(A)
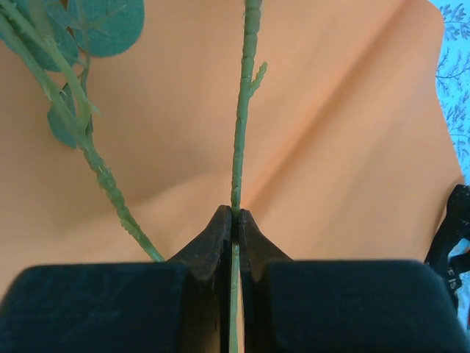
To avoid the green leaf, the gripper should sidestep right.
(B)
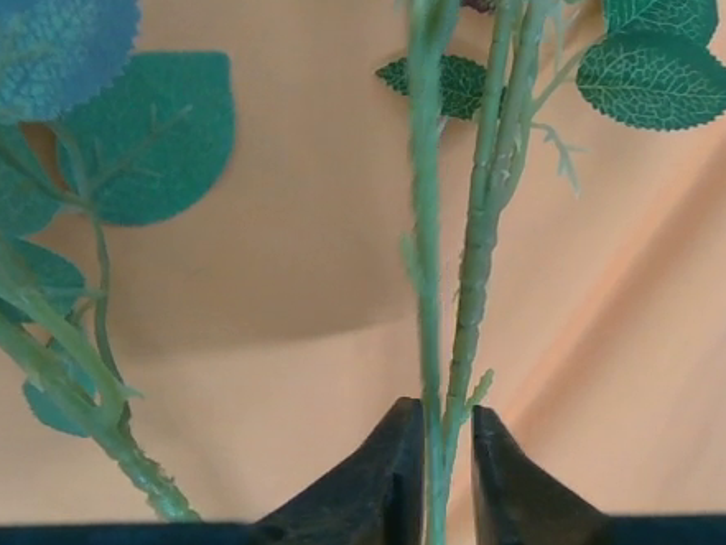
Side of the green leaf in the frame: right.
